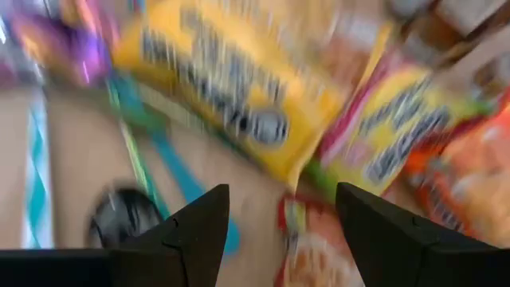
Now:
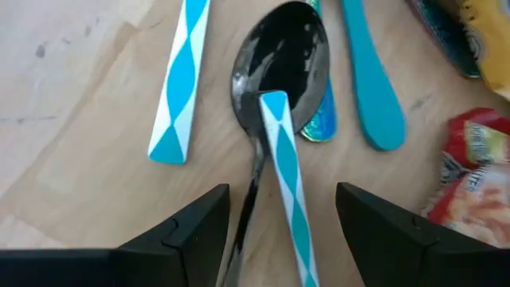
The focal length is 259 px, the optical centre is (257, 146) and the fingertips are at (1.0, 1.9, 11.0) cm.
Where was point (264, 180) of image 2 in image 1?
out of view
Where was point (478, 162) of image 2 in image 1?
[294, 232]
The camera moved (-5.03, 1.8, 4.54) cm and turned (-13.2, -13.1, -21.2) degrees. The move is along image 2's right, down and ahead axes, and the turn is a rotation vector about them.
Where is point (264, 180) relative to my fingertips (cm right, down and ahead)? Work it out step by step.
In image 1: out of view, so can't triangulate
Estimated depth ~ 11.2 cm
Right of the camera = (x - centre x) * depth / focal length = (264 - 257) * 11.2 / 259 = 0.3 cm
Down from the camera = (y - centre y) * depth / focal length = (180 - 146) * 11.2 / 259 = 1.5 cm
Offset = (right, down, depth) - fingertips = (0.3, 1.5, 11.2) - (1.0, 1.9, 11.0) = (-0.7, -0.4, 0.2) cm
Between the fingers? yes
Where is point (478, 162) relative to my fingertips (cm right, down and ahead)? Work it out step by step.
In image 1: (294, 232)
Lens distortion: small
Corrected for the turn = (294, 232) rotated by (13.2, 13.1, 21.2) degrees = (329, 191)
Shift in x = 329 - 478 = -149 px
Pixels from centre = 329 - 257 = 72 px
Depth = (focal length * move right - pixels from centre * move ahead) / shift = (259 * (-5.03) - 72 * 4.54) / (-149) = (-1302.77 - 326.88) / (-149) = -1629.65 / (-149) = 10.9 cm
Right of the camera ~ 9.5 cm
Down from the camera ~ 0.7 cm
Offset = (right, down, depth) - fingertips = (9.5, 0.7, 10.9) - (1.0, 1.9, 11.0) = (8.5, -1.2, -0.1) cm
Between the fingers? no
